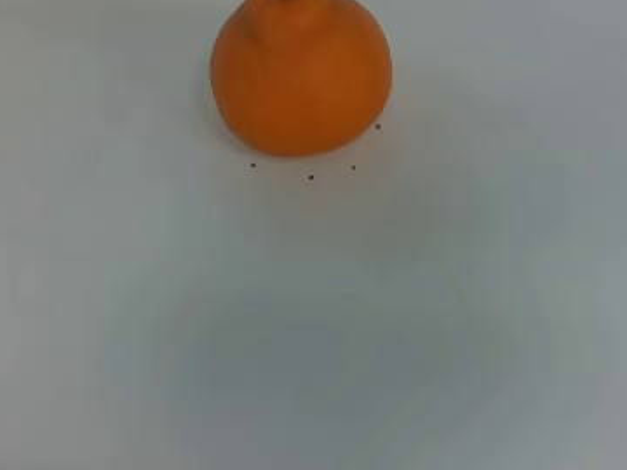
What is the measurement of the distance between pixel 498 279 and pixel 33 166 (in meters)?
0.22

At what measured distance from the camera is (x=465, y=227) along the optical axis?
18.60 inches

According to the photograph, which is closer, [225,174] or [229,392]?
[229,392]

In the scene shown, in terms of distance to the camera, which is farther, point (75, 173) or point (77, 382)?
point (75, 173)

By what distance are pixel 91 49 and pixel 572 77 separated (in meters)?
0.25

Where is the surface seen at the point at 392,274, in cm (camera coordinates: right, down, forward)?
(3.4, 1.7, 45.7)

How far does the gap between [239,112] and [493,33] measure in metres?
0.16

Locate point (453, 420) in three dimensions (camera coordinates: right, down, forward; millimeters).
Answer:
(54, 72, 409)

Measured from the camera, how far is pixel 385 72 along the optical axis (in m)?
0.49

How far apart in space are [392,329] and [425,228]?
0.188ft

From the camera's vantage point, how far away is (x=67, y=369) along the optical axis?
42.8cm

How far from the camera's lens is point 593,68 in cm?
53.9

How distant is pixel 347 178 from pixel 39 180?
143 millimetres

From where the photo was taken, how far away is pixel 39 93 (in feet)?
1.75

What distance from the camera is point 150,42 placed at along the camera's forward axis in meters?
0.56

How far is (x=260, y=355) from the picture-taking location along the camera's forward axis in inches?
16.95

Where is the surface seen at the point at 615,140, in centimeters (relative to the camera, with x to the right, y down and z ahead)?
(14.4, -4.5, 50.6)

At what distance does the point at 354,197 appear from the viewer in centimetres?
48.5

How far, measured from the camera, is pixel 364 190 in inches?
19.23

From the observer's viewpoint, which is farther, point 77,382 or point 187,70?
point 187,70

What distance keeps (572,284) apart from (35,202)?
242 mm
